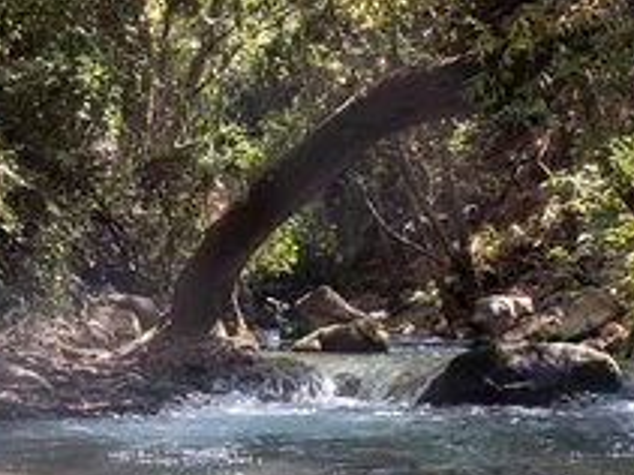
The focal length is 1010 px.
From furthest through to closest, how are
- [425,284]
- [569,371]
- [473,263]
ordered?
[425,284] → [473,263] → [569,371]

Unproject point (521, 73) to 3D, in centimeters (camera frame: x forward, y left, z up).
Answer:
(1056, -215, 170)

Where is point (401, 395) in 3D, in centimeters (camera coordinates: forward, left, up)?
(1406, -120, -224)

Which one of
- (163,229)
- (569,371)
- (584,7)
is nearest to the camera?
(584,7)

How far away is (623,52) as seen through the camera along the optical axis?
9.19 meters

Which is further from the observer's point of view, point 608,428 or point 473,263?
point 473,263

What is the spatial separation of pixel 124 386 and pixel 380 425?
3.68 metres

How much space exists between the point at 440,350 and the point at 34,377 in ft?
29.4

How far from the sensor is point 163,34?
19823 mm

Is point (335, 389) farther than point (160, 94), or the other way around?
point (160, 94)

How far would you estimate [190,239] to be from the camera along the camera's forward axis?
19.7 m

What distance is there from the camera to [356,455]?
9179 mm

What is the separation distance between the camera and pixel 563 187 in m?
18.8

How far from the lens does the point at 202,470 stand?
8317 millimetres

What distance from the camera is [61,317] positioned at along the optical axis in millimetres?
15162

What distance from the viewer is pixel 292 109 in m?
23.4

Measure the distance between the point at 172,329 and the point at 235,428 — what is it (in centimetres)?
464

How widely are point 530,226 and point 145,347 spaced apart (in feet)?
40.4

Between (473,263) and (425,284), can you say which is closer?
(473,263)

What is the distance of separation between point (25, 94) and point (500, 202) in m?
16.0

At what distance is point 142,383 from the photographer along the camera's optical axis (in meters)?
13.4

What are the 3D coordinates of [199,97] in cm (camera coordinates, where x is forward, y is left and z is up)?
(2240, 251, 300)

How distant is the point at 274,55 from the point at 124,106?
236 inches
